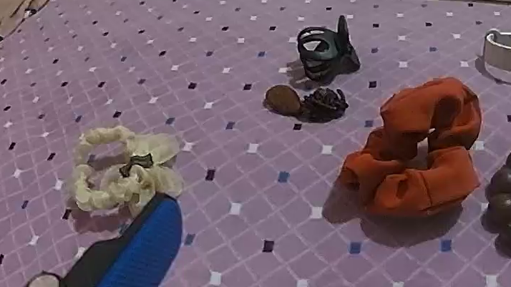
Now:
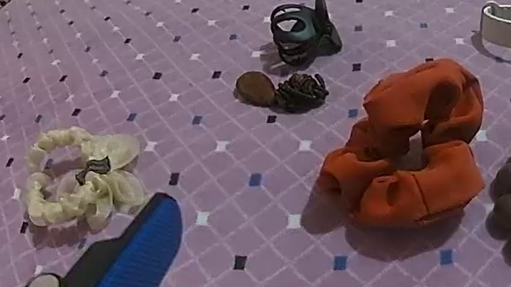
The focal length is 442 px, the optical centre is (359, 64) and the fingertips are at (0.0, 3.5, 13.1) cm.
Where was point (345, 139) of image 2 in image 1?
[362, 144]
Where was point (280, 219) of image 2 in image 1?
[304, 210]
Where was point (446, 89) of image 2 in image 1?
[450, 102]
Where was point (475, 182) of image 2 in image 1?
[472, 181]
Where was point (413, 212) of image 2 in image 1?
[419, 204]
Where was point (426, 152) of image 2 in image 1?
[431, 155]
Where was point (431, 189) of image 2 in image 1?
[435, 184]
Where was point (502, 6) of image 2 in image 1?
[504, 34]
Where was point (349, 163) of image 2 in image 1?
[366, 161]
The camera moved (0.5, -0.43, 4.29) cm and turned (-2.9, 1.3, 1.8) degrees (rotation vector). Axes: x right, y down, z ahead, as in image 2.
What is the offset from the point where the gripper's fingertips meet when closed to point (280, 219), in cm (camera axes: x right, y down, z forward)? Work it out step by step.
Match in image 1: (304, 210)
Lens distortion: small
Without the rotation = (304, 210) rotated by (2.9, -1.3, -1.8) degrees = (299, 188)
Parallax in y = 188 - 219 = -31 px
Pixels from centre = 188 - 64 = 124 px
Depth = (focal length × move down - pixels from centre × move ahead) / parallax = (442 × (-0.43) - 124 × 4.29) / (-31) = (-190.06 - 531.96) / (-31) = -722.02 / (-31) = 23.3 cm
Right of the camera ≈ -4.4 cm
Down from the camera ≈ 8.7 cm
Offset = (right, down, depth) - fingertips = (-4.4, 8.7, 23.3) - (0.0, 3.5, 13.1) = (-4.4, 5.2, 10.2) cm
Would the fingertips close on that exact spot? no
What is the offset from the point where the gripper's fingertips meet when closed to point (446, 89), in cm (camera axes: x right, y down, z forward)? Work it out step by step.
Match in image 1: (450, 102)
Lens distortion: small
Without the rotation = (450, 102) rotated by (2.9, -1.3, -1.8) degrees = (440, 77)
Parallax in y = 77 - 89 = -12 px
Pixels from centre = 77 - 64 = 13 px
Depth = (focal length × move down - pixels from centre × move ahead) / parallax = (442 × (-0.43) - 13 × 4.29) / (-12) = (-190.06 - 55.77) / (-12) = -245.83 / (-12) = 20.5 cm
Right of the camera = (x - centre x) × depth / focal length = (446 - 359) × 20.5 / 442 = 4.0 cm
Down from the camera = (y - centre y) × depth / focal length = (89 - 64) × 20.5 / 442 = 1.2 cm
Offset = (right, down, depth) - fingertips = (4.0, 1.2, 20.5) - (0.0, 3.5, 13.1) = (4.0, -2.3, 7.4) cm
Would the fingertips close on that exact spot? no
